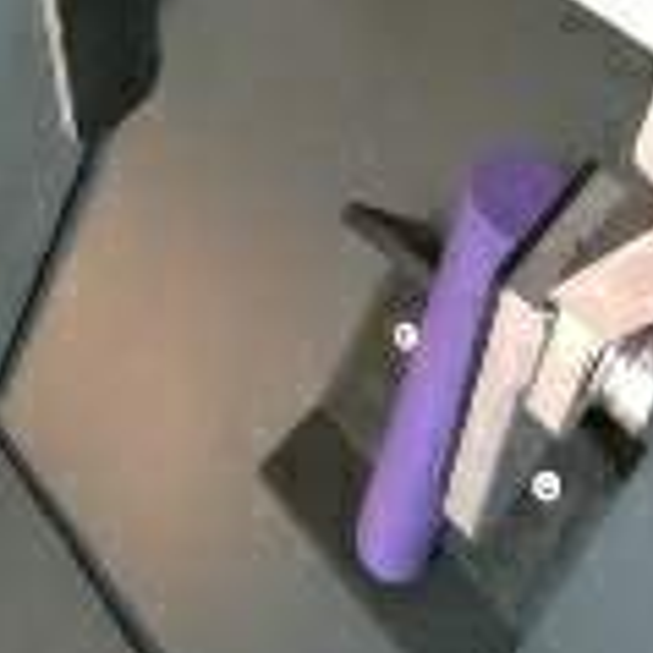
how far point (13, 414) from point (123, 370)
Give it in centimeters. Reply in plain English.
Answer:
My estimate is 8.6 cm.
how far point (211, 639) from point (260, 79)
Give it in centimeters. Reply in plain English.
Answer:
My estimate is 21.4 cm.
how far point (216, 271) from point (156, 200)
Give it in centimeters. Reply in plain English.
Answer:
My estimate is 4.7 cm.
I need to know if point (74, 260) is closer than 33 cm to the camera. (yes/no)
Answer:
no
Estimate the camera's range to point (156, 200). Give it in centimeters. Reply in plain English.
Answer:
44.9 cm or so.
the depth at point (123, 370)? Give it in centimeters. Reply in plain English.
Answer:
I'd say 45.8 cm.
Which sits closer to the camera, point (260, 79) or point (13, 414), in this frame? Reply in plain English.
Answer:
Pretty sure it's point (260, 79).
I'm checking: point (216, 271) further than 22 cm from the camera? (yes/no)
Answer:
yes
